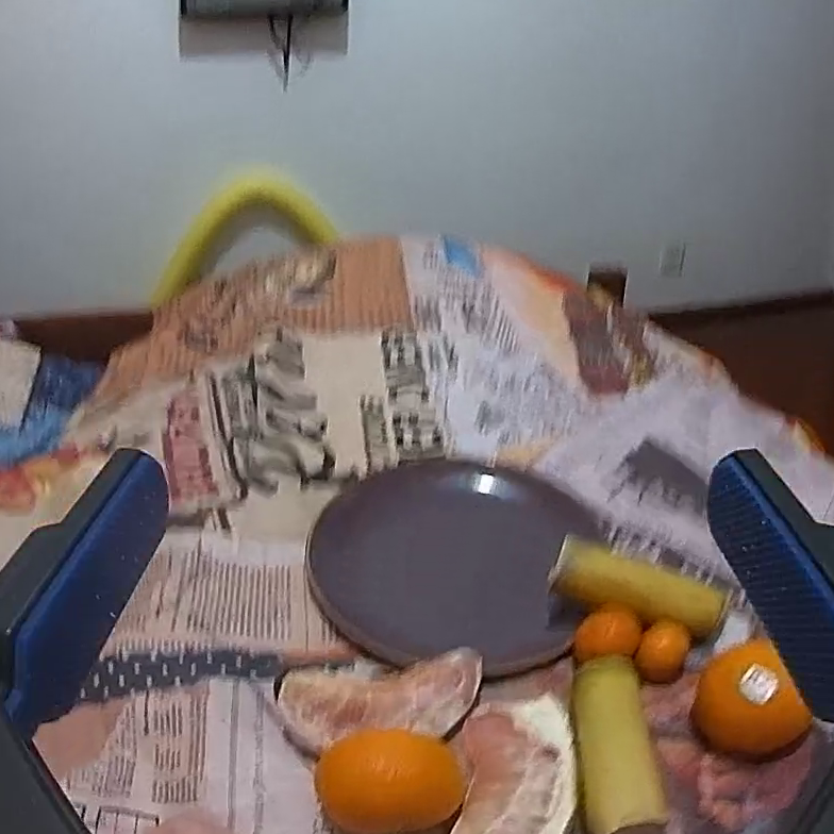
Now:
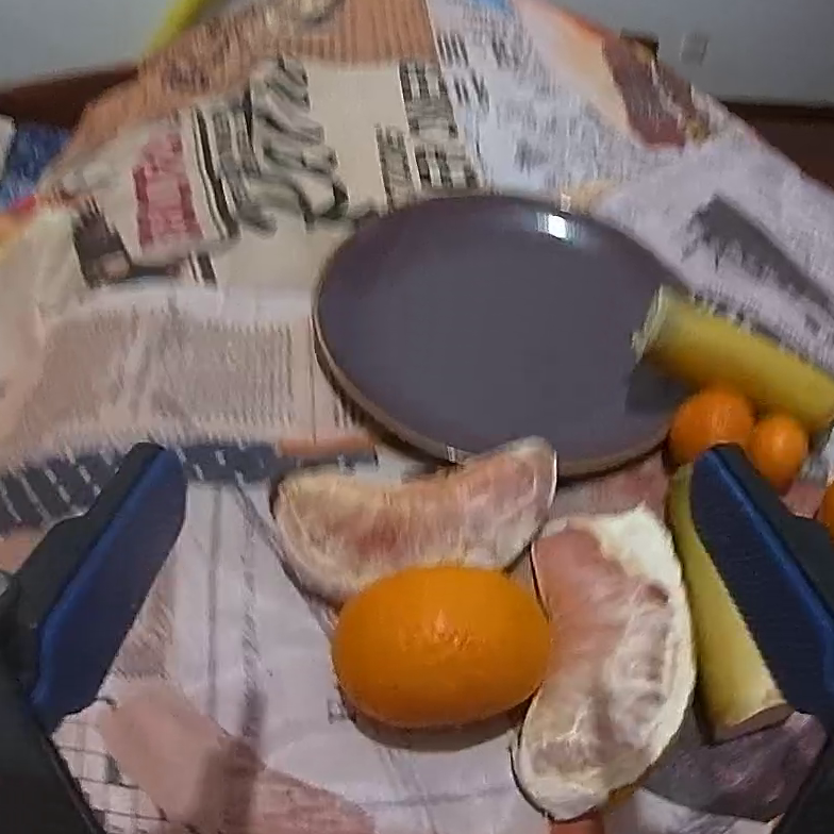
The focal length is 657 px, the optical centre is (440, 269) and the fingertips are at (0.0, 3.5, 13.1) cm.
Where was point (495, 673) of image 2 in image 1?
[420, 795]
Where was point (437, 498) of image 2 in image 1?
[392, 689]
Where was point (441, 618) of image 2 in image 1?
[382, 758]
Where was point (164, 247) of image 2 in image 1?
[190, 501]
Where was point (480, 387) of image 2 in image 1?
[432, 610]
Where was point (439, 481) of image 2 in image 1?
[394, 678]
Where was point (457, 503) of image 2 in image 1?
[407, 693]
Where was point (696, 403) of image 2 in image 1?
[590, 621]
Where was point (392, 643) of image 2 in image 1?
[350, 774]
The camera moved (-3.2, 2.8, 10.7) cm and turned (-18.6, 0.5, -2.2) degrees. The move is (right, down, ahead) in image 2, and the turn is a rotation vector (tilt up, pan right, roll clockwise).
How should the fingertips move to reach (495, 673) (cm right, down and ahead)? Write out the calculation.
Same point in image 1: (420, 795)
Lens distortion: too large to triangulate
Estimated depth ≈ 14.9 cm
Right of the camera ≈ 1.4 cm
Down from the camera ≈ 10.7 cm
Offset = (right, down, depth) - fingertips = (1.4, 10.7, 14.9) - (0.0, 3.5, 13.1) = (1.4, 7.2, 1.8) cm
Between the fingers? no
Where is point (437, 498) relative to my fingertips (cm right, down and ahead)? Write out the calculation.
Same point in image 1: (392, 689)
Lens distortion: too large to triangulate
Estimated depth ≈ 21.8 cm
Right of the camera ≈ -0.1 cm
Down from the camera ≈ 8.0 cm
Offset = (right, down, depth) - fingertips = (-0.1, 8.0, 21.8) - (0.0, 3.5, 13.1) = (-0.1, 4.5, 8.7) cm
Between the fingers? no
